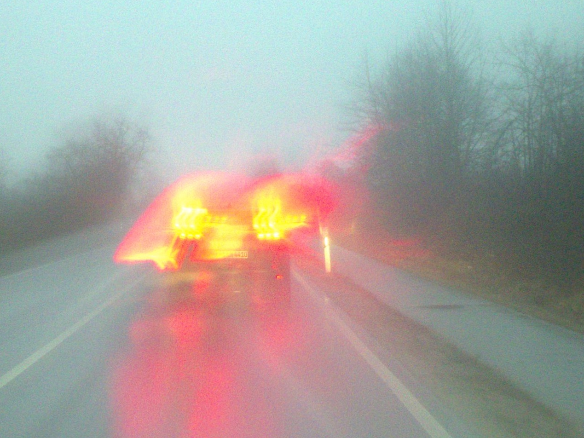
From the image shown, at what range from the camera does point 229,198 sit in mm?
21588

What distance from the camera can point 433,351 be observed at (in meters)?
18.1

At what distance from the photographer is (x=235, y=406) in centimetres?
2136

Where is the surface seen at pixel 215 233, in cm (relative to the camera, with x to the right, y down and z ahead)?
(-105, 19, 2148)

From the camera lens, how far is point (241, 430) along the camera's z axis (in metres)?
21.4

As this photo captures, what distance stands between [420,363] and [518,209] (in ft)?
85.1

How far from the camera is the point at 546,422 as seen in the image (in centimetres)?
1246

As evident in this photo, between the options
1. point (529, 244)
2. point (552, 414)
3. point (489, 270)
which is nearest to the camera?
point (552, 414)

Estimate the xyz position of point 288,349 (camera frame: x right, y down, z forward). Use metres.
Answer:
(-0.04, 1.77, 21.42)

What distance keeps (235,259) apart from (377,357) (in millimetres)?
5725

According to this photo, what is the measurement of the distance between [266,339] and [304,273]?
1033 millimetres

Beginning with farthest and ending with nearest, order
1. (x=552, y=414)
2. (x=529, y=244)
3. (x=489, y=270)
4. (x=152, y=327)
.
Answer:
(x=489, y=270)
(x=529, y=244)
(x=152, y=327)
(x=552, y=414)

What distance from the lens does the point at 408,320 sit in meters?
23.3

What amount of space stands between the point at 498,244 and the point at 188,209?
20.0m

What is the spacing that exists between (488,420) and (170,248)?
32.4ft

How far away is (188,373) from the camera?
21.4 metres

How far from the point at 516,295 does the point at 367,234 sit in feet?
25.2

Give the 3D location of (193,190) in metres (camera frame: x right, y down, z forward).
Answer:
(-1.33, -0.38, 21.35)

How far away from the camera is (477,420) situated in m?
12.1

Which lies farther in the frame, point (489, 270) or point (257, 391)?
point (489, 270)

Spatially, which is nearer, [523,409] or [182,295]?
[523,409]

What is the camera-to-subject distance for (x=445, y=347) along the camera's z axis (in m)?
19.0

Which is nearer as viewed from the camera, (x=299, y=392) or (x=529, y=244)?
(x=299, y=392)
